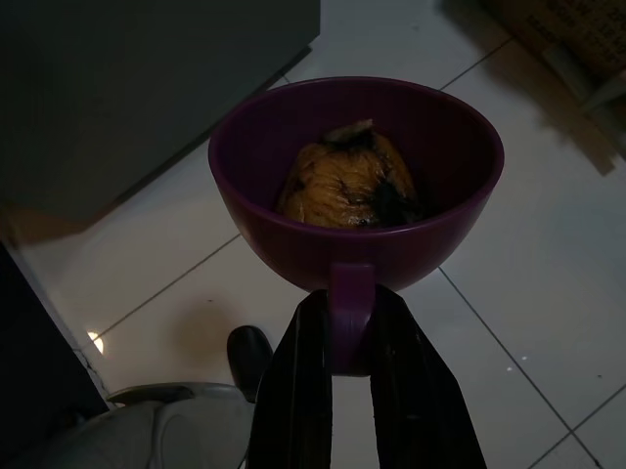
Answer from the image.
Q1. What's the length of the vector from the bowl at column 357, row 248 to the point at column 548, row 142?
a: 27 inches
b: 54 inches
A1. a

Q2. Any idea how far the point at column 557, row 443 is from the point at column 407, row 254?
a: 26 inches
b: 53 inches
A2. a

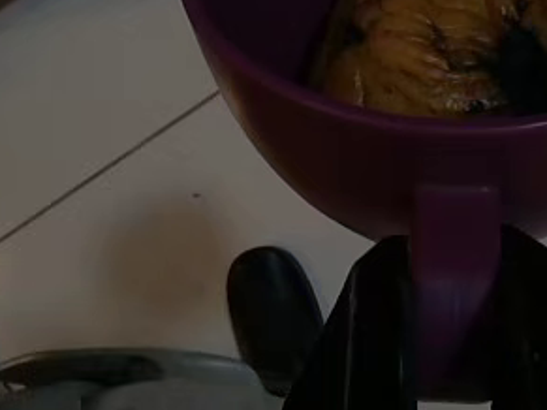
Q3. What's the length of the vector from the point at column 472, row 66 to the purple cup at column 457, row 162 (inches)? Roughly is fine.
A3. 2 inches.

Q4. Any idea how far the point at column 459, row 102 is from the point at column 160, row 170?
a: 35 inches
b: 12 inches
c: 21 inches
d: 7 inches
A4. c

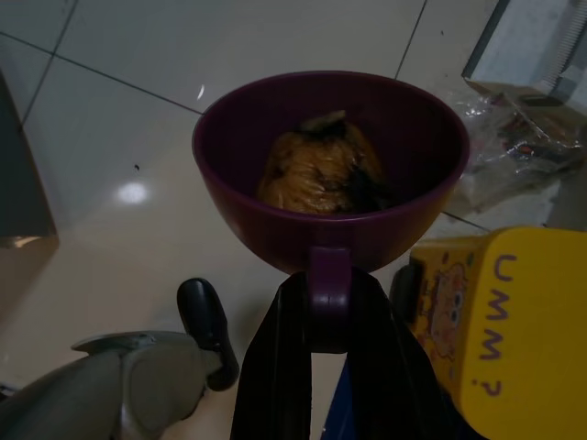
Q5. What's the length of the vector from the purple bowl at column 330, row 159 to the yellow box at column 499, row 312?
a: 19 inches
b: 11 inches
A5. b

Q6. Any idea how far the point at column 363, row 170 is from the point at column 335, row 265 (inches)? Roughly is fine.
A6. 2 inches.

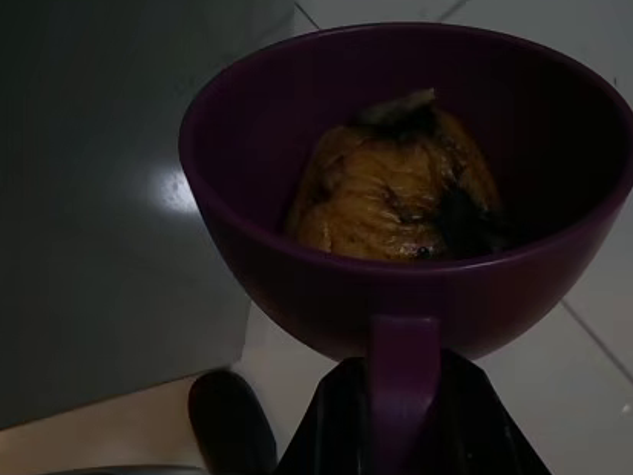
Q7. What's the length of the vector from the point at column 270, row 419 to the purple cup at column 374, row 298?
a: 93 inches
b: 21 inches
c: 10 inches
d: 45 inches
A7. b

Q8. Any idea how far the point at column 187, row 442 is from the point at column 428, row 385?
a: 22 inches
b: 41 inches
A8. a

